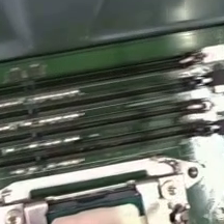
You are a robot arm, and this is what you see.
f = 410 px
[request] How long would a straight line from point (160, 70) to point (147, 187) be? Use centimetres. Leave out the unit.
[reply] 5.2
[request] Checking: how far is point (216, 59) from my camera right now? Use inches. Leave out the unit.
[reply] 6.9
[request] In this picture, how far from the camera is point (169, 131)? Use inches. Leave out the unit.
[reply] 7.4
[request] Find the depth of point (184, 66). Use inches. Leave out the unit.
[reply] 7.3
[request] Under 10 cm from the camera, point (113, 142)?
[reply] no
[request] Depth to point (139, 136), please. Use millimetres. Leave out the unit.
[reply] 185
